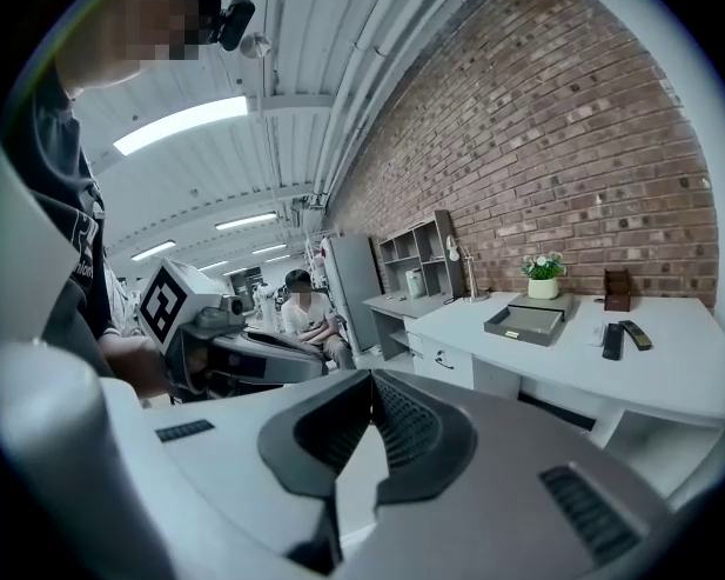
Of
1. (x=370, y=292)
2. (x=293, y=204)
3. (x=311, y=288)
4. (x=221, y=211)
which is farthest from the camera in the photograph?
(x=293, y=204)

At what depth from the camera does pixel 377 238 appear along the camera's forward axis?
216.4 cm

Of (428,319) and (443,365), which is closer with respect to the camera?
(443,365)

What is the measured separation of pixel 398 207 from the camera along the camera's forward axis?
158.7 cm

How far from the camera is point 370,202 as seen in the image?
2073 millimetres

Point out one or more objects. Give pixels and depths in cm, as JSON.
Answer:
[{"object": "tray", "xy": [529, 321], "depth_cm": 49.2}]

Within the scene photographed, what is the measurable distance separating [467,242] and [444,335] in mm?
717

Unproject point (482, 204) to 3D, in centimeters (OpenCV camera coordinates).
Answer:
(69.2, -49.7, 84.3)

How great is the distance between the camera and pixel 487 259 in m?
0.93

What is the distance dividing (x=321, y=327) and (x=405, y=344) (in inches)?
30.94

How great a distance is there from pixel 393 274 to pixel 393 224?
545 millimetres

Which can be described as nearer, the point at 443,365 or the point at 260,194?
the point at 443,365

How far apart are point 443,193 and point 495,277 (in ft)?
2.17

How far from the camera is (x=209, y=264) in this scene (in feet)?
12.33

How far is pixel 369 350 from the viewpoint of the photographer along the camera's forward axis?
7.428ft

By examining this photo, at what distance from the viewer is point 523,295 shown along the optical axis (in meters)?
0.62

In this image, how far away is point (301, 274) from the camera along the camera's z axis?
4.379ft

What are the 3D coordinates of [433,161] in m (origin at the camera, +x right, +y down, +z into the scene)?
(0.499, -0.920, 1.048)
